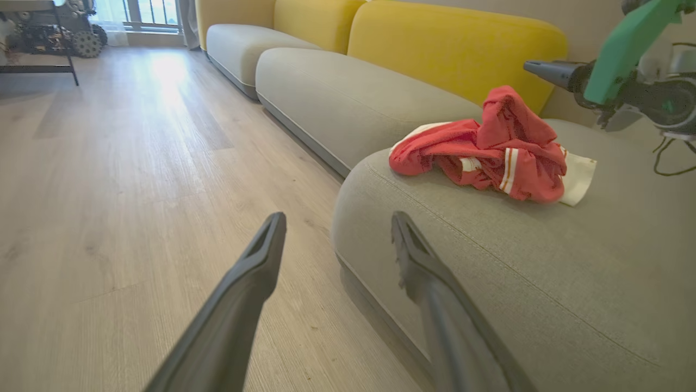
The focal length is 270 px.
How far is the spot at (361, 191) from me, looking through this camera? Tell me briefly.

I'd say 512 millimetres.

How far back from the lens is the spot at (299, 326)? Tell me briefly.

It's about 573 millimetres away.

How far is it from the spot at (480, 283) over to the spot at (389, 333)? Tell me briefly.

That's roughly 322 millimetres.

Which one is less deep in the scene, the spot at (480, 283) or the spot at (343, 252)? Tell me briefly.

The spot at (480, 283) is closer to the camera.

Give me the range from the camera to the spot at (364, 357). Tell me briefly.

Roughly 538 millimetres from the viewpoint.

